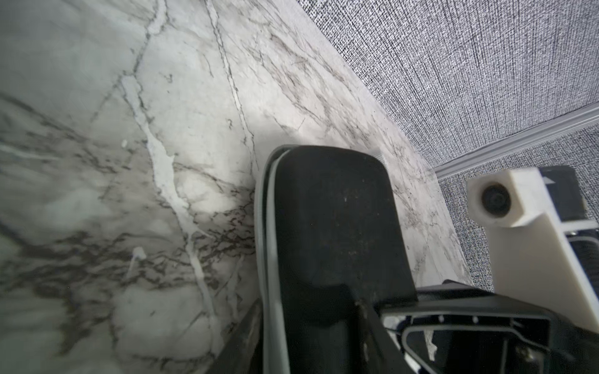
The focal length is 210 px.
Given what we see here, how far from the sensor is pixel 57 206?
64 mm

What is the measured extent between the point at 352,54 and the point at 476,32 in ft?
0.736

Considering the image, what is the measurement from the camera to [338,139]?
0.224m

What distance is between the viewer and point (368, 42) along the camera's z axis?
0.357 meters

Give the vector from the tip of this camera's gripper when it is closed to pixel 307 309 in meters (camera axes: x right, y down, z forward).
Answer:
(0.000, -0.008, -0.016)

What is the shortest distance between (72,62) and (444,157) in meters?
0.821

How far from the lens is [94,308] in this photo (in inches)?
2.47

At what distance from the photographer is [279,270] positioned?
84mm

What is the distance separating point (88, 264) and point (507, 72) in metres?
0.679

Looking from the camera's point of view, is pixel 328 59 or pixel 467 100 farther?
pixel 467 100

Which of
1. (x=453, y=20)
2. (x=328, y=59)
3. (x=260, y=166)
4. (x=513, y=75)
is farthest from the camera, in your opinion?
(x=513, y=75)

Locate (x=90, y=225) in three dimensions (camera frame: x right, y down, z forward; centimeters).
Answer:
(-7.0, 1.0, 6.8)

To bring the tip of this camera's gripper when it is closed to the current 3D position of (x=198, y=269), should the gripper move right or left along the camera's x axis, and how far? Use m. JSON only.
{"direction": "left", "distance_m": 0.045}

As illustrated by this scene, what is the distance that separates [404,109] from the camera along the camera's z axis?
0.492 m

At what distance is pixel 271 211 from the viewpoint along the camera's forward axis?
96mm

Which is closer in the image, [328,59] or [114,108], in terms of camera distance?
[114,108]

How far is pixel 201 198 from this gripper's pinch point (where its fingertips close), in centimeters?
6.7

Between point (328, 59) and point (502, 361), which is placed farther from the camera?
point (328, 59)

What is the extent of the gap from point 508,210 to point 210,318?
0.152m

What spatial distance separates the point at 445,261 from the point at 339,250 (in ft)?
1.335

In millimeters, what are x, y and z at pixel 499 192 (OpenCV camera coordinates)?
(107, 1, 115)

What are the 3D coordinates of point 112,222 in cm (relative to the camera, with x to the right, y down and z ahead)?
(-6.7, 1.0, 7.2)

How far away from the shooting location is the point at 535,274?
0.340 feet

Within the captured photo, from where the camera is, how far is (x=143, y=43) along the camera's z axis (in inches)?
3.89

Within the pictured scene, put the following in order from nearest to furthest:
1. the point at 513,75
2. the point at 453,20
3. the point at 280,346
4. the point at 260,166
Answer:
1. the point at 280,346
2. the point at 260,166
3. the point at 453,20
4. the point at 513,75

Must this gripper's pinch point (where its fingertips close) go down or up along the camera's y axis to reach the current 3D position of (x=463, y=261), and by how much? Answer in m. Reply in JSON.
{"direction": "down", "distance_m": 0.122}

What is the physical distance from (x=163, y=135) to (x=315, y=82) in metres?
0.176
